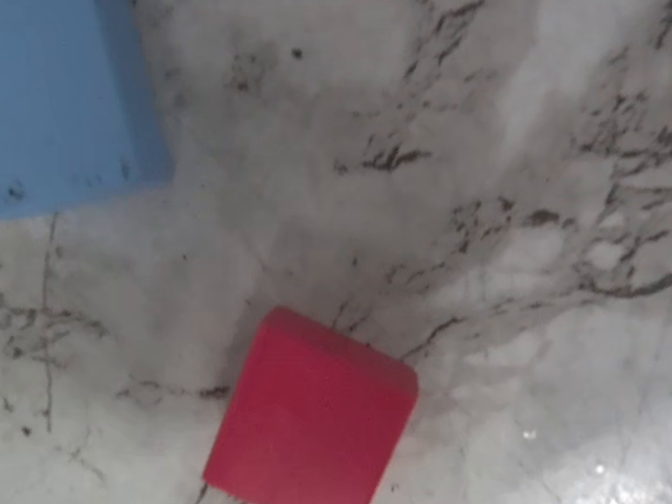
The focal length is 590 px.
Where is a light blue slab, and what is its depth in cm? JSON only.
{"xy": [26, 8], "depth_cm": 9.3}
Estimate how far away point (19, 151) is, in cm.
9.7
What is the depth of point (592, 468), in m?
0.114
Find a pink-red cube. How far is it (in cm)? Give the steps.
Position in the image: (310, 427)
Edge pixels: (234, 390), (389, 462)
Size in pixels = sqrt((389 - 234)^2 + (462 - 390)^2) = 171 px
Real size: about 2.9 cm
Distance from the camera = focal length * real size / size in pixels = 590 * 2.9 / 171 = 10.0 cm
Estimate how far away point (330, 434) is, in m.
0.101
